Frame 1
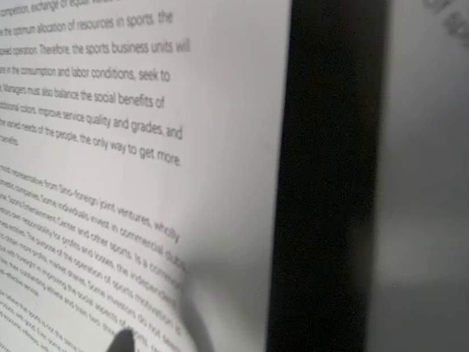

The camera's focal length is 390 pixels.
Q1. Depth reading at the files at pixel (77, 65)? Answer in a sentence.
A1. The camera is separated from the files at pixel (77, 65) by 4.2 inches.

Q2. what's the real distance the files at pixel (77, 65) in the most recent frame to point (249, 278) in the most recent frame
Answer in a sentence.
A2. Measured in 3D, the distance from the files at pixel (77, 65) in the most recent frame to point (249, 278) in the most recent frame is 2.9 inches.

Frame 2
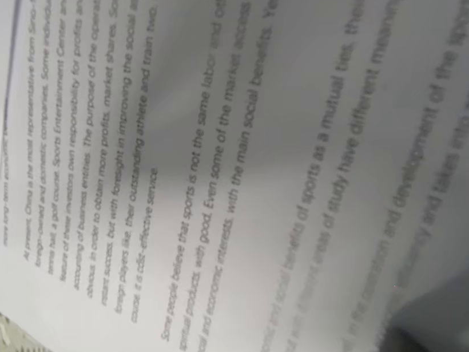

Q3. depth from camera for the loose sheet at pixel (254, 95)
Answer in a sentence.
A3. Looking through the camera, the loose sheet at pixel (254, 95) is about 3.8 inches away.

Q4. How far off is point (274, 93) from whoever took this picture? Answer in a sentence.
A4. Looking through the camera, point (274, 93) is about 3.7 inches away.

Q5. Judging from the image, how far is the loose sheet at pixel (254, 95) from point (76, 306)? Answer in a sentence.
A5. The distance separating the loose sheet at pixel (254, 95) and point (76, 306) is roughly 4.0 inches.

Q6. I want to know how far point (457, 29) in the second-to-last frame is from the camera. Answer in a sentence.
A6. The distance from the camera to point (457, 29) in the second-to-last frame is 2.4 inches.

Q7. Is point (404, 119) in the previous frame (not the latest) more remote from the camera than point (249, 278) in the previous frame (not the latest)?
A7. no

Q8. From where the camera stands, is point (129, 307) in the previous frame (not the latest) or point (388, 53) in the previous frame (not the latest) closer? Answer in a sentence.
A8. Looking at point (129, 307) in the previous frame (not the latest) and point (388, 53) in the previous frame (not the latest), what sits nearer the lens is point (388, 53) in the previous frame (not the latest).

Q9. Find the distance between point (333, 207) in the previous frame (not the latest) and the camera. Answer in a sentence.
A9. The camera depth at point (333, 207) in the previous frame (not the latest) is 3.2 inches.

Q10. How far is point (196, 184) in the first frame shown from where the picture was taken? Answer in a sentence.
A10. The estimated depth of point (196, 184) in the first frame shown from the camera is 3.7 inches.

